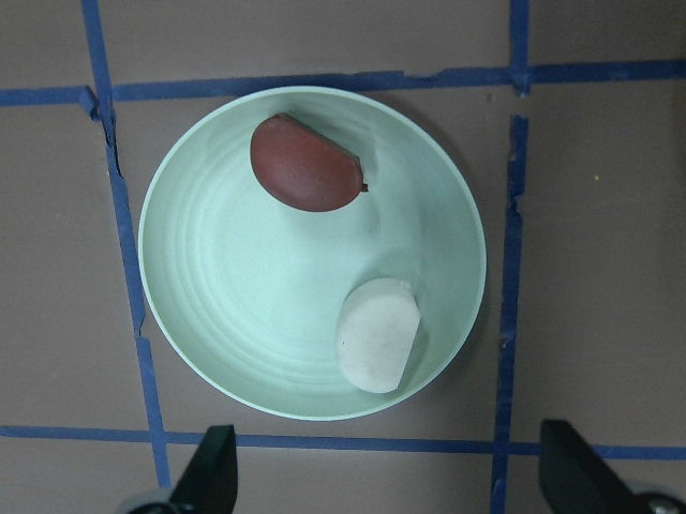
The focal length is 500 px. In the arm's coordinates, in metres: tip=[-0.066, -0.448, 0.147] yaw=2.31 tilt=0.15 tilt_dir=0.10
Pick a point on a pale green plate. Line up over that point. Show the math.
Pale green plate: pixel (251, 275)
Going straight down, the gripper lands at: (388, 311)
Offset right in the picture ≈ -0.087 m
Offset up in the picture ≈ 0.012 m
Picture right, in the arm's axes = (cos(yaw), sin(yaw)) = (cos(2.31), sin(2.31)) = (-0.674, 0.739)
Picture up, in the arm's axes = (-sin(yaw), cos(yaw)) = (-0.739, -0.674)
Move = offset right × picture right + offset up × picture up = -0.087 × (-0.674, 0.739) + 0.012 × (-0.739, -0.674) = (0.050, -0.072) m
Target = tip + move = (-0.066, -0.448) + (0.050, -0.072) = (-0.016, -0.520) m
Length of the move = √(0.050² + (-0.072)²) = 0.088 m
Lined up to begin with (within 0.02 m)? 0.088 ≥ 0.02, so no
